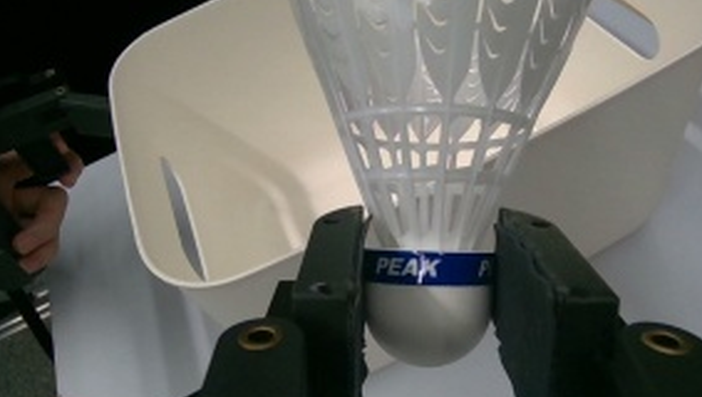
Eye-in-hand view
Q: Point (286, 11) is how far from the camera, in cm? Number only.
A: 32.3
Q: Point (604, 162) is how far from the camera, in cm? Number only.
A: 22.7
Q: Point (641, 184) is how far from the camera, in cm? Number only.
A: 26.0
Q: Point (125, 219) is how far from the camera, in cm? Number only.
A: 43.4
Q: Point (271, 6) is how far from the camera, in cm? Number only.
A: 31.7
